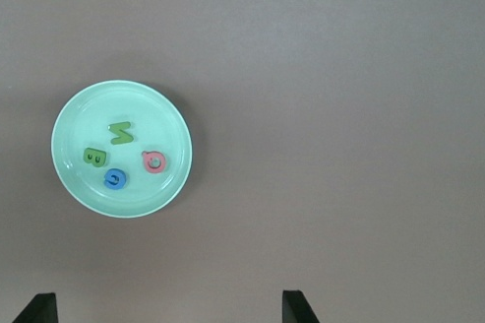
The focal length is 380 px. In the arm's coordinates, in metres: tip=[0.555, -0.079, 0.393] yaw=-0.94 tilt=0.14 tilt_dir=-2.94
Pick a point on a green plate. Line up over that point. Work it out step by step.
Green plate: at (76, 128)
Where the gripper would land: (200, 133)
Gap right in the image ≈ -0.178 m
Gap up in the image ≈ 0.011 m
Image right, in the arm's axes = (cos(yaw), sin(yaw)) = (cos(-0.94), sin(-0.94)) = (0.590, -0.808)
Image up, in the arm's axes = (-sin(yaw), cos(yaw)) = (0.808, 0.590)
Move = gap right × image right + gap up × image up = -0.178 × (0.590, -0.808) + 0.011 × (0.808, 0.590) = (-0.096, 0.150) m
New position = tip + move = (0.555, -0.079) + (-0.096, 0.150) = (0.459, 0.071) m
Distance to move = √((-0.096)² + 0.150²) = 0.178 m
Lined up already (within 0.02 m)? 0.178 ≥ 0.02, so no
